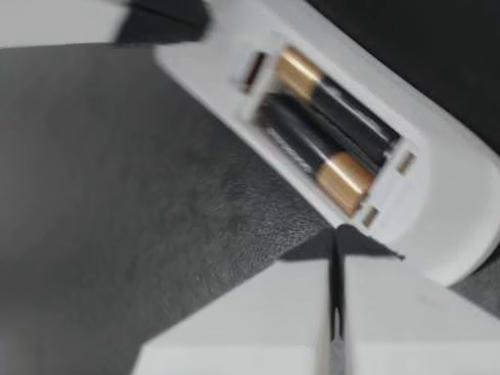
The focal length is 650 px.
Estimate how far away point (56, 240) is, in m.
0.328
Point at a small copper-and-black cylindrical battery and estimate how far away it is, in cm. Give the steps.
Pixel: (346, 181)
Edges: (300, 166), (329, 137)
Size in pixels = sqrt((329 - 300)^2 + (166 - 137)^2) = 41 px
Real size: about 1.3 cm
Depth = focal length * real size / size in pixels = 650 * 1.3 / 41 = 20.6 cm
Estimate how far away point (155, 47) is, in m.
0.269
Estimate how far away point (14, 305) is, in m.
0.358
